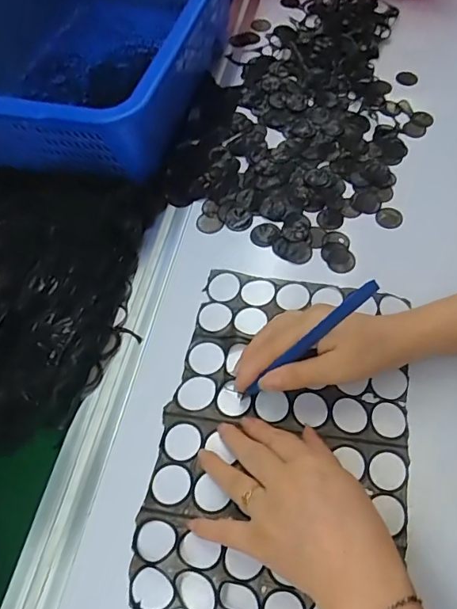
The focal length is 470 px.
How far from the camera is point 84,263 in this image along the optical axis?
48.4 cm

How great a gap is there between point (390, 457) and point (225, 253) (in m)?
0.248

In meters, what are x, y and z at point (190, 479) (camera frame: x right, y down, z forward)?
(-0.027, 0.137, 0.362)

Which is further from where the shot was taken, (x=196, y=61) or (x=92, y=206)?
(x=196, y=61)

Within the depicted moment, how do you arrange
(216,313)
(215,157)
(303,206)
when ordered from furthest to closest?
(215,157) → (303,206) → (216,313)

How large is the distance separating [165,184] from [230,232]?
0.098m

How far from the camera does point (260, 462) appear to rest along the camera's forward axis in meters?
0.328

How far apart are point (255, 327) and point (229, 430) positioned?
3.85 inches

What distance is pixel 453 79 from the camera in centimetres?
58.0

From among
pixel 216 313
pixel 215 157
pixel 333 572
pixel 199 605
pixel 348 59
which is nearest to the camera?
pixel 333 572

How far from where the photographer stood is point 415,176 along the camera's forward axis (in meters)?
0.501

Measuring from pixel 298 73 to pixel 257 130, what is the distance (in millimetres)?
115

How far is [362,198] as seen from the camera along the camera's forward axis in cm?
49.2

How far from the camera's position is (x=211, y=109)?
23.20 inches

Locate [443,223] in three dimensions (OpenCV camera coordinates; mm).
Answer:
(226, -84, 467)

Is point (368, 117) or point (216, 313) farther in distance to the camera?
point (368, 117)

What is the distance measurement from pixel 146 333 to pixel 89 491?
139 mm

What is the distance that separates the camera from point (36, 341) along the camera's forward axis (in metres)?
0.444

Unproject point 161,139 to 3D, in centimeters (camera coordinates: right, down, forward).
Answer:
(-6.8, -18.0, 55.5)

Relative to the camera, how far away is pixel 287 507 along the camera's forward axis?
0.941ft

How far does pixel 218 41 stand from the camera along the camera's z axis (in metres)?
0.652

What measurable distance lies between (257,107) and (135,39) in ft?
0.704

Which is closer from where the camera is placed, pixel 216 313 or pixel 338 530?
pixel 338 530
